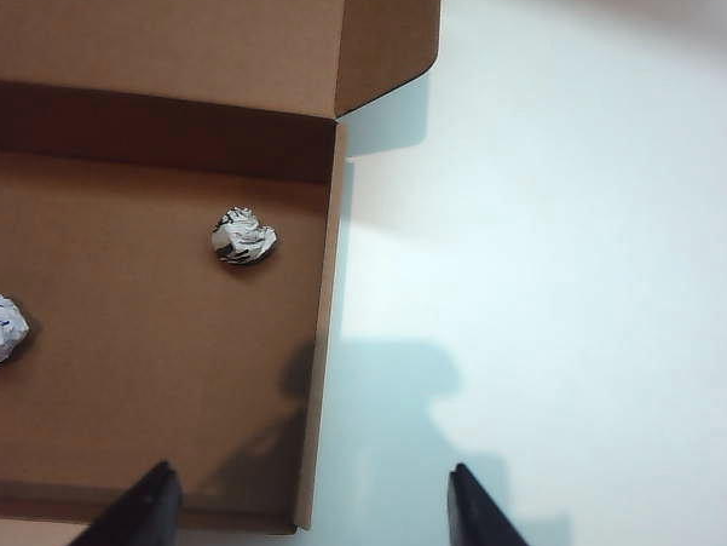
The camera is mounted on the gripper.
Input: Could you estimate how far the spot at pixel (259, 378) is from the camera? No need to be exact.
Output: In this image, the depth of the spot at pixel (259, 378) is roughly 28 centimeters.
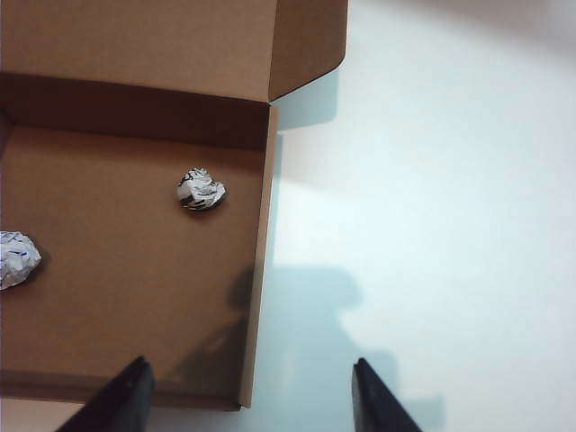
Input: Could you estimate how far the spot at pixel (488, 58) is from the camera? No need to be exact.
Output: In this image, the depth of the spot at pixel (488, 58) is roughly 38 centimeters.
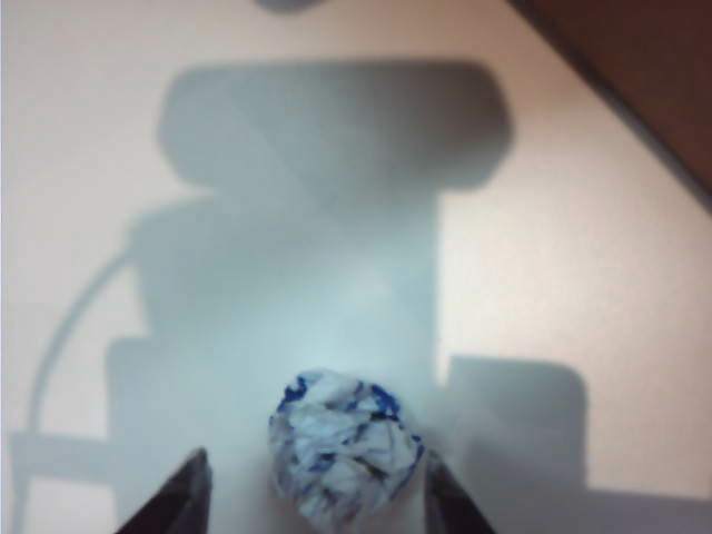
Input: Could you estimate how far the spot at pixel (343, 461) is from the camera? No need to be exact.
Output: In this image, the depth of the spot at pixel (343, 461) is roughly 11 centimeters.
